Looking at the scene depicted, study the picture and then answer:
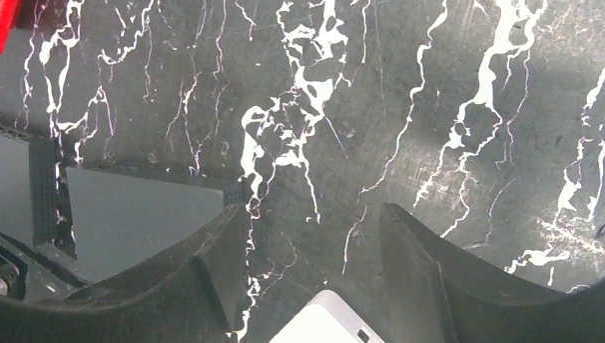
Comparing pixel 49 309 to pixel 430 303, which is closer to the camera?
pixel 49 309

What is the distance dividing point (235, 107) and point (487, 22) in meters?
0.172

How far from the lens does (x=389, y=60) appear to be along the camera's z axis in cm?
25.2

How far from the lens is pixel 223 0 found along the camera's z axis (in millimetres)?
291

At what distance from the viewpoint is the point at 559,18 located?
210 mm

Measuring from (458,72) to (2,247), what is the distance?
490mm

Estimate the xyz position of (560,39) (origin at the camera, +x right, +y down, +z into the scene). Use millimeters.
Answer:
(131, -67, 212)

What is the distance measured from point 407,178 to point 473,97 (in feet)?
0.201

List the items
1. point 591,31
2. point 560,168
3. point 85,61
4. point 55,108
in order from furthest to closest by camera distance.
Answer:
point 55,108 → point 85,61 → point 560,168 → point 591,31

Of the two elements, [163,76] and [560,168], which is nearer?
[560,168]

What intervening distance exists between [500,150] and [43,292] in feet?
1.536

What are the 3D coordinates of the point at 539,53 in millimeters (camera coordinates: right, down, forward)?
(123, -61, 217)

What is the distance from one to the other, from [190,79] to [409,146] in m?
0.167

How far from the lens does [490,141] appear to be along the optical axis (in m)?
0.237

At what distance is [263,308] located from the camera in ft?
1.104

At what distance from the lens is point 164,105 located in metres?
0.334

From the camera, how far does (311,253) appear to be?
306 mm

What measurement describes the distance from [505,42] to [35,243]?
424 millimetres

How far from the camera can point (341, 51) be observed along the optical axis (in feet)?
0.864

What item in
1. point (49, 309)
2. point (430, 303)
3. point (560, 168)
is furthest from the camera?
point (560, 168)

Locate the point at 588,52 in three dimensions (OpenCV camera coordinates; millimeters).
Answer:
(143, -59, 208)

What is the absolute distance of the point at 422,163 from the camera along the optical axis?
10.13 inches

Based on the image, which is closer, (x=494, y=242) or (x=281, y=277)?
(x=494, y=242)
